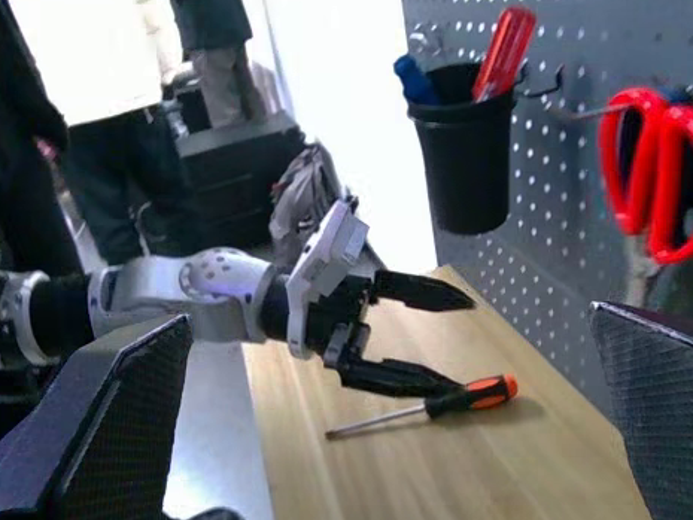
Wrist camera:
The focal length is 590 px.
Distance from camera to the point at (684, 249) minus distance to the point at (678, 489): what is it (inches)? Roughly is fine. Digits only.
9
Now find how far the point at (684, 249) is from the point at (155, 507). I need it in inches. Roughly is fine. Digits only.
12
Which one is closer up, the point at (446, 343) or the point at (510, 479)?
point at (510, 479)
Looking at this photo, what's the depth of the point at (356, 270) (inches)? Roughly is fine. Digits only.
17
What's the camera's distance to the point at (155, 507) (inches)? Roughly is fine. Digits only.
3
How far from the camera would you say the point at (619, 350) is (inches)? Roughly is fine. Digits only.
4
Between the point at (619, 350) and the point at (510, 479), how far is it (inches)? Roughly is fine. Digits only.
16
